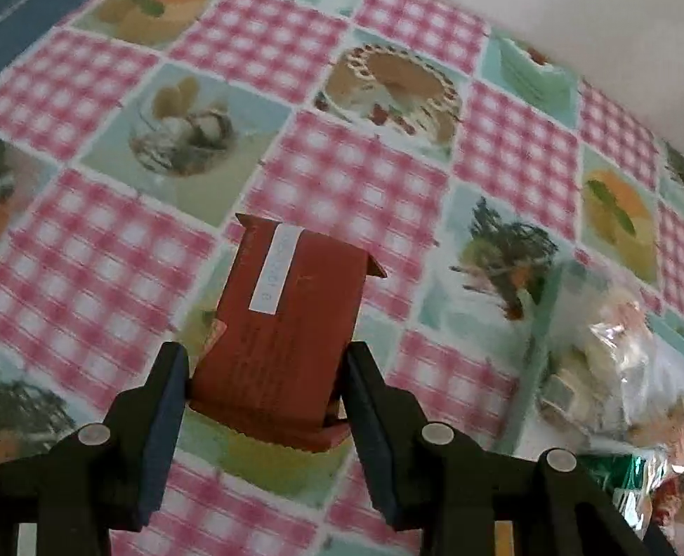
Looking through the camera, point <271, 530> is about 19.8 centimetres away.
From the lens, point <240, 384> is about 10.8 centimetres away.
The range from the camera to point <418, 85> is 34.3 centimetres.
From the lens, point <119, 367> is about 20.9 centimetres away.
From the lens, point <544, 189> is about 33.5 centimetres away.
